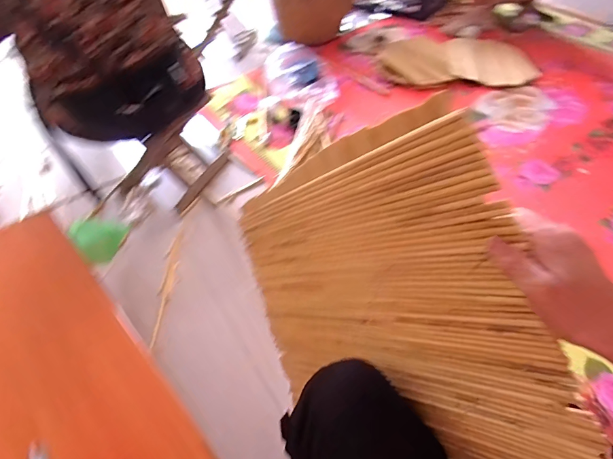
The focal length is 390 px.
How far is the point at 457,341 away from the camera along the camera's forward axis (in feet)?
1.323

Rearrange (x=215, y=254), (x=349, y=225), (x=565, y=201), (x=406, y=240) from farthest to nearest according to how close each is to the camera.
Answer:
(x=565, y=201) → (x=215, y=254) → (x=349, y=225) → (x=406, y=240)

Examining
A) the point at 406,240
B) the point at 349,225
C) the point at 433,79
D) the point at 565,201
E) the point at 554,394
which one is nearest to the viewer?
the point at 554,394

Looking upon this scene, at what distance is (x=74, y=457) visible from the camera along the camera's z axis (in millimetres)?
550

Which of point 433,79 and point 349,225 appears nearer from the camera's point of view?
point 349,225

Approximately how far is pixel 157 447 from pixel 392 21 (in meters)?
1.985

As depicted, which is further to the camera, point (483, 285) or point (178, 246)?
point (178, 246)

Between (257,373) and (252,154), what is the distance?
0.746m

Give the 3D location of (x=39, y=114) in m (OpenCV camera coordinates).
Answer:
(-0.640, -0.275, 0.948)

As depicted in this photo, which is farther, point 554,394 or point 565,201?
point 565,201

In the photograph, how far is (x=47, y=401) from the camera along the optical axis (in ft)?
1.996

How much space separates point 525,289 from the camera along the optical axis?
0.951 ft

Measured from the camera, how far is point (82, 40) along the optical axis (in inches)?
31.36

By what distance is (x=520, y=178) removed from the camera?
1212 mm

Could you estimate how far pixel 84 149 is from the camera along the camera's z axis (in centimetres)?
104.5

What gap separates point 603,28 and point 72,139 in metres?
2.149

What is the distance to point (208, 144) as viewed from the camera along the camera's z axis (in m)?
1.376

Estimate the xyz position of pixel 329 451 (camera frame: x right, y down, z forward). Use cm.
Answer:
(2.6, 26.2, 46.0)

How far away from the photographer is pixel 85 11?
2.549 feet

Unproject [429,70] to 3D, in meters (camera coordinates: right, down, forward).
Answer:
(0.459, -0.594, 1.490)

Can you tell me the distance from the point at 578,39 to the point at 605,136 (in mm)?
655

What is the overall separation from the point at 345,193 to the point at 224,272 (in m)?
0.621

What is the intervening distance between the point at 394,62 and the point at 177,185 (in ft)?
3.107
